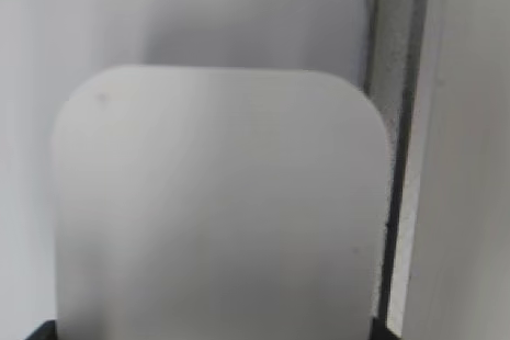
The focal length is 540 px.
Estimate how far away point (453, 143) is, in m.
0.156
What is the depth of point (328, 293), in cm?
10.0
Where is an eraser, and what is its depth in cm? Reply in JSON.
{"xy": [216, 291], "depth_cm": 10.0}
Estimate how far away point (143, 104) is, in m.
0.094
